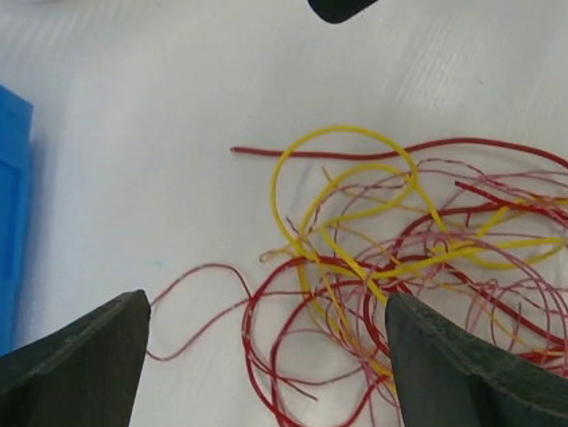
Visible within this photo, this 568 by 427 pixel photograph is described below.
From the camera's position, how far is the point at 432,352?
0.340ft

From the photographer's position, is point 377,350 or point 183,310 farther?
point 183,310

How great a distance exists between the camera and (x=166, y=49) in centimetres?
34.4

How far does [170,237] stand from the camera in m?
0.318

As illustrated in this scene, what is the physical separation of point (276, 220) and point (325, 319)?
0.209 ft

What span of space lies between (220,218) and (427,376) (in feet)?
0.720

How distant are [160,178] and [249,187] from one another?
5.7 cm

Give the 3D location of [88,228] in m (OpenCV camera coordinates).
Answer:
(-0.122, 0.009, 0.329)

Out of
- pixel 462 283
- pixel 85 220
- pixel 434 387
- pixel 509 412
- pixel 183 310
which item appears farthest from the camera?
pixel 85 220

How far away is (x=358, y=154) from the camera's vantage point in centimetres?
30.7

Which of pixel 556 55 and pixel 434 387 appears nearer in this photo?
pixel 434 387

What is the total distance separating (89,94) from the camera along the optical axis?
34.8 cm

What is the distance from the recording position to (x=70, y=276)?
1.066ft

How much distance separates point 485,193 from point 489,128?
1.72 inches

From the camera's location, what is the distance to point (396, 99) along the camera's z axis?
0.310 m

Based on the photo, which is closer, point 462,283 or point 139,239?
point 462,283

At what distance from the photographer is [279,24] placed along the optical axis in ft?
1.093

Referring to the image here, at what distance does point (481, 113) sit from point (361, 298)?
0.408ft

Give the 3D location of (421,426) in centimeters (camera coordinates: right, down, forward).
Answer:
(3.0, 4.7, 11.3)

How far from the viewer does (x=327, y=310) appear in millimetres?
292

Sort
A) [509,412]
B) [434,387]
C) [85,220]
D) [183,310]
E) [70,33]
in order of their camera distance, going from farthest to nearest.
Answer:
1. [70,33]
2. [85,220]
3. [183,310]
4. [434,387]
5. [509,412]

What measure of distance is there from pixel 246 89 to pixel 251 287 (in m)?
0.121

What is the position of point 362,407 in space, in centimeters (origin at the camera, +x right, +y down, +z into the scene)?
(4.3, 10.5, 27.8)
